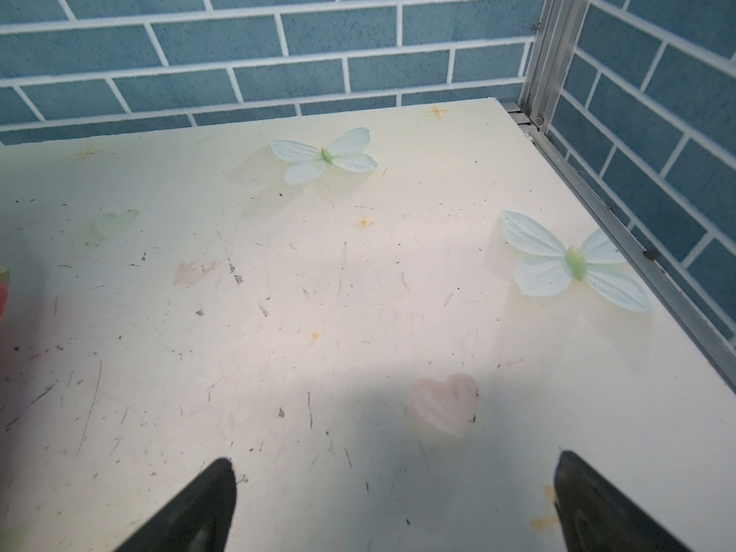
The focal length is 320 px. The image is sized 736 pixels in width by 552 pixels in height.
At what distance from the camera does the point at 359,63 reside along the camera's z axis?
372mm

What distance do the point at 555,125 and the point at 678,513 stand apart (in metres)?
0.387

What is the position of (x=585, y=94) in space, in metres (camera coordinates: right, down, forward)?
(0.244, -0.189, 0.351)

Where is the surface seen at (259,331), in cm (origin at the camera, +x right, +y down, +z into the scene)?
(-6.8, 3.4, 21.1)

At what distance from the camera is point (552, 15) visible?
0.342 metres

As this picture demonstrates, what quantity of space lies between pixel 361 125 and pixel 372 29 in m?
0.088

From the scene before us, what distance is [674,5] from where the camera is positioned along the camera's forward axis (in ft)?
0.846

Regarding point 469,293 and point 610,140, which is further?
point 610,140

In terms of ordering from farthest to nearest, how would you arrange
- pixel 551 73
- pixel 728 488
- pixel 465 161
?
pixel 551 73
pixel 465 161
pixel 728 488

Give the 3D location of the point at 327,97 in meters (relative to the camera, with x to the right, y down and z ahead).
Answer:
(-0.046, -0.200, 0.397)

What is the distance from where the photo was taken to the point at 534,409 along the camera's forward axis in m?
0.170

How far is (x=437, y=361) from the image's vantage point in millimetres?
191

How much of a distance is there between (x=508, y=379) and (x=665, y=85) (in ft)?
0.955

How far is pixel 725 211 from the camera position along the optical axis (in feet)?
0.757

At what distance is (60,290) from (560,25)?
19.97 inches

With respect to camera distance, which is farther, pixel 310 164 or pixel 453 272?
pixel 310 164

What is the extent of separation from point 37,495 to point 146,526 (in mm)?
150

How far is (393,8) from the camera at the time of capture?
0.337m

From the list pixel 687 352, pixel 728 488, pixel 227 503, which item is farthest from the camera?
pixel 687 352

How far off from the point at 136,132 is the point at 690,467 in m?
0.542

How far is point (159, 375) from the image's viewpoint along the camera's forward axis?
0.197m

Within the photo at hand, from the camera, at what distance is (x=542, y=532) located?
136 millimetres

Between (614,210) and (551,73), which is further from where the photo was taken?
(551,73)
